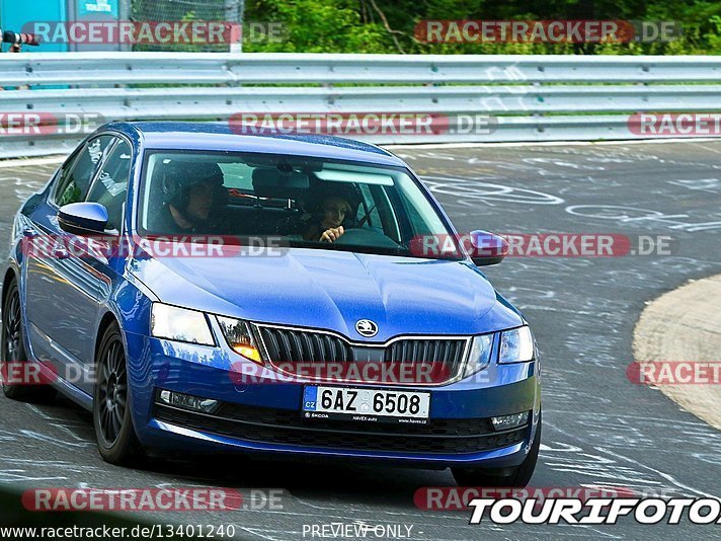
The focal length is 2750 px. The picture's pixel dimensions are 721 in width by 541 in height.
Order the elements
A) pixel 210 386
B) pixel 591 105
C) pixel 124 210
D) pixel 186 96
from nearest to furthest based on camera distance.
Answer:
pixel 210 386
pixel 124 210
pixel 186 96
pixel 591 105

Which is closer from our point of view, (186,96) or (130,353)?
(130,353)

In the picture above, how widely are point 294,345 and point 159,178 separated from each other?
2.49 meters

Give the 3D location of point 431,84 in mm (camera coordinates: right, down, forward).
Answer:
(1032, -2685, 39720)

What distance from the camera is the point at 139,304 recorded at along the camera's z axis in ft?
34.7

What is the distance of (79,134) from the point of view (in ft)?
106

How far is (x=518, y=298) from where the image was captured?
2245 cm

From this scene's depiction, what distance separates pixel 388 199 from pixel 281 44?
3817 cm

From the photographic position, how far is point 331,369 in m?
10.0

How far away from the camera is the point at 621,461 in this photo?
13.6 metres

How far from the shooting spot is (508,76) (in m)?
40.4

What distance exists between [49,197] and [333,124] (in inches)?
890

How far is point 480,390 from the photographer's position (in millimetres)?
10540

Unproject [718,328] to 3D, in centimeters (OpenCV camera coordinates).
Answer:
(281, 46, 2160)

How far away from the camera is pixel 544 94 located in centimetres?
4082

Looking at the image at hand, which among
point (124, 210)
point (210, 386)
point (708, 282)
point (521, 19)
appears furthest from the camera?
point (521, 19)

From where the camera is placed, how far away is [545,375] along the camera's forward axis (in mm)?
17470

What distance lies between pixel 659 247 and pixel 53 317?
52.6 feet

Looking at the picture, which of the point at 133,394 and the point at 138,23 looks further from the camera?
the point at 138,23

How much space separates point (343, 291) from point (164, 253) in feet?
3.25

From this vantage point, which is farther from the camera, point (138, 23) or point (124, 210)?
point (138, 23)

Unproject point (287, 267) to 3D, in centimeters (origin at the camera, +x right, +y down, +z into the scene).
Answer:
(-30, -1, 1121)

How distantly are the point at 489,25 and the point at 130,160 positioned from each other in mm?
48286
